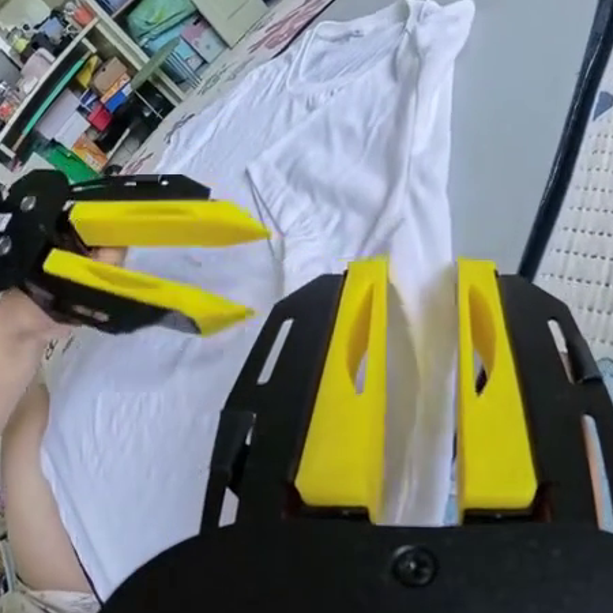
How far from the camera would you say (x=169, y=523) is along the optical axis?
357mm

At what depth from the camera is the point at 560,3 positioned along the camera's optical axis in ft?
1.029

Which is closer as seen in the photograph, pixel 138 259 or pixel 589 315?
pixel 589 315

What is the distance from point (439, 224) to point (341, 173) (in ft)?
0.501

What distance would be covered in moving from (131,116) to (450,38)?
144.45 inches

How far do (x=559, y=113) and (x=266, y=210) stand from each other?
33.7cm

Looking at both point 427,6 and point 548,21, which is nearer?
point 548,21

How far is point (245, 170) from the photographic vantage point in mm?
546

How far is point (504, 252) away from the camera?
24.8 centimetres

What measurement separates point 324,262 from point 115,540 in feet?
1.387

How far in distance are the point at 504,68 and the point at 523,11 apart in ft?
0.459

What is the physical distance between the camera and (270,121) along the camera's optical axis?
576 mm

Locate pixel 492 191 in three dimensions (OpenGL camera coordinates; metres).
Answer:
(0.148, 0.094, -0.276)

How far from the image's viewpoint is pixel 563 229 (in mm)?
237

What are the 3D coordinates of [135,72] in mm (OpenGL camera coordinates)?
(-1647, 1969, -2953)

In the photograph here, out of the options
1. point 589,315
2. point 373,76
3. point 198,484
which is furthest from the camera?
point 373,76

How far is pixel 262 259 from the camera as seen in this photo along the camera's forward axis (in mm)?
418

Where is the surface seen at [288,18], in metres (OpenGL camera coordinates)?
(-0.110, 0.870, -0.996)

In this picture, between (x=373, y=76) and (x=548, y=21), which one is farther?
(x=373, y=76)

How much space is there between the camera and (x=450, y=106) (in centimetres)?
34.7

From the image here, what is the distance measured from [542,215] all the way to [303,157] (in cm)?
30.6

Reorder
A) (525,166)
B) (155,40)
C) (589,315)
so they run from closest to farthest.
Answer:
1. (589,315)
2. (525,166)
3. (155,40)

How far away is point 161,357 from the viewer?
1.550 ft
